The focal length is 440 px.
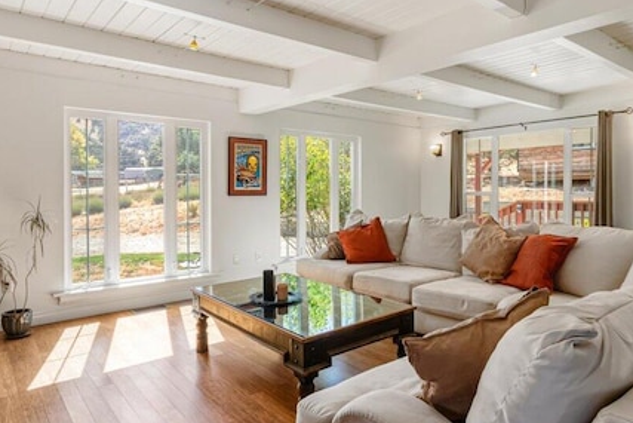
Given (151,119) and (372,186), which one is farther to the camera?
(372,186)

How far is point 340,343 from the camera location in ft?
8.39

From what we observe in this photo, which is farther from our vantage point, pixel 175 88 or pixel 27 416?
pixel 175 88

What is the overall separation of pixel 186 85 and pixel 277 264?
248cm

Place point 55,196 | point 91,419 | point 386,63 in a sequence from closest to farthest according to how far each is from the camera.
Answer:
point 91,419 → point 386,63 → point 55,196

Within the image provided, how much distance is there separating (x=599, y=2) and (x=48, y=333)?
15.4ft

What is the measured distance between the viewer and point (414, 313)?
3.14 m

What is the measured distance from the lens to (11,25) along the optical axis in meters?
3.01

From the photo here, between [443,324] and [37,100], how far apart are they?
13.4ft

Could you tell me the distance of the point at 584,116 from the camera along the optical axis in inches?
217

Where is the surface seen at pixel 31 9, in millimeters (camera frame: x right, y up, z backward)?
(-1916, 1362, -2982)

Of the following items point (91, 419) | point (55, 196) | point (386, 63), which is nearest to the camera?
point (91, 419)

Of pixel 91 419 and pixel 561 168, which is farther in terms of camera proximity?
pixel 561 168

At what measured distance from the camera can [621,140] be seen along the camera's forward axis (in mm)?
5247

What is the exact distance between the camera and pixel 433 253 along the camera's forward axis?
419 cm

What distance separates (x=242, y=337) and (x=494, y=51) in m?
2.90

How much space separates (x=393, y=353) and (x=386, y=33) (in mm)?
2458

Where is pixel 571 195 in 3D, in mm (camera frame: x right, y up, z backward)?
(3357, 218, -5723)

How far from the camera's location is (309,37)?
3.10 metres

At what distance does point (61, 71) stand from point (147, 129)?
3.11ft

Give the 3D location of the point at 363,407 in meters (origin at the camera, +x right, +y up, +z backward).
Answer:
(0.15, -0.60, -1.38)

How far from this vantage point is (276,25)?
294 centimetres

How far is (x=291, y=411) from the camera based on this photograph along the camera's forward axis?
2.54 m
